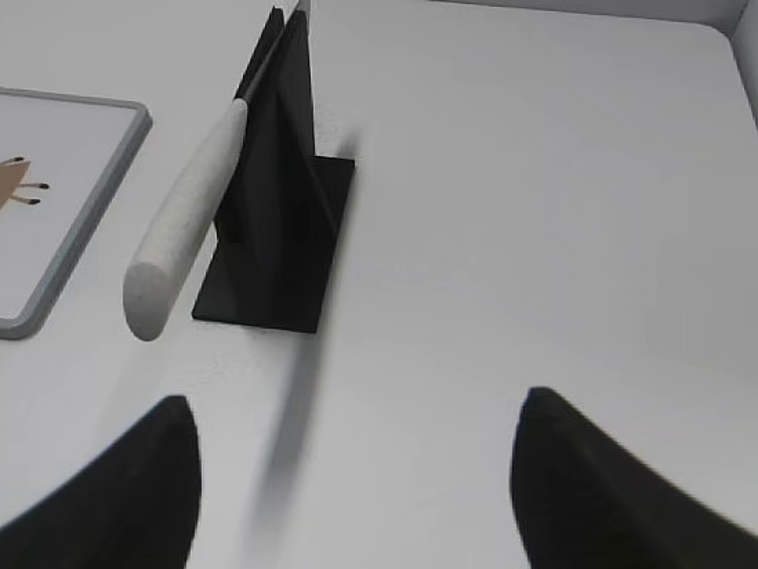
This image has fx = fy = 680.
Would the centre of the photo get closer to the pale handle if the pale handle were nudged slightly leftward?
no

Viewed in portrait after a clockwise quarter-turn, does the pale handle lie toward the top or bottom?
top

